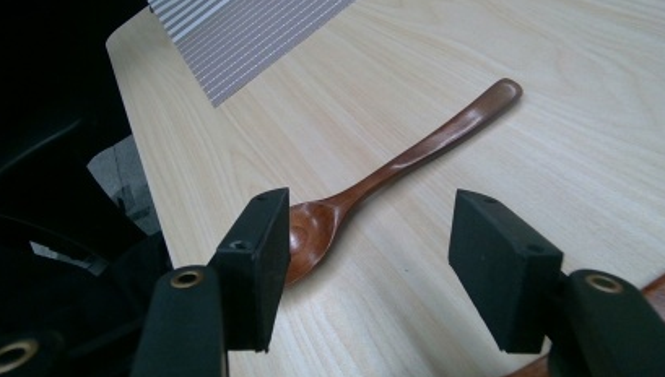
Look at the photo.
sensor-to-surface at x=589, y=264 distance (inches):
5.4
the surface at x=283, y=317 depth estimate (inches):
6.9
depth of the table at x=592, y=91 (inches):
6.8
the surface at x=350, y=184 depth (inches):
7.9
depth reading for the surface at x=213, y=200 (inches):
9.3
